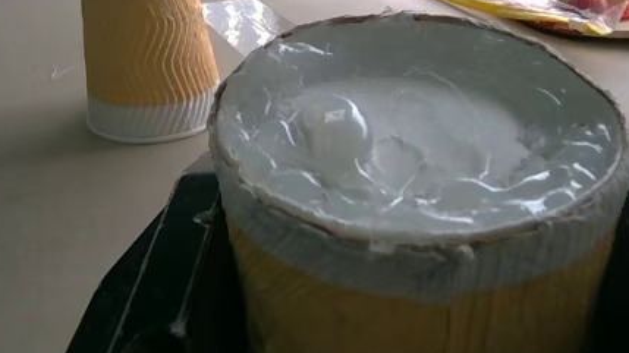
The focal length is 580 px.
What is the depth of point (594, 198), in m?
0.060
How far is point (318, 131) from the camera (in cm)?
6.9
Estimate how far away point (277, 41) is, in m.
0.081
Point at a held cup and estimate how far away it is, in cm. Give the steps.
Pixel: (415, 177)
Endpoints: (227, 226), (616, 226)
Span in the image = 616 − 227 = 389 px
Actual span ≈ 4.3 cm
Depth = focal length × actual span ÷ span in the image = 580 × 4.3 ÷ 389 = 6.4 cm
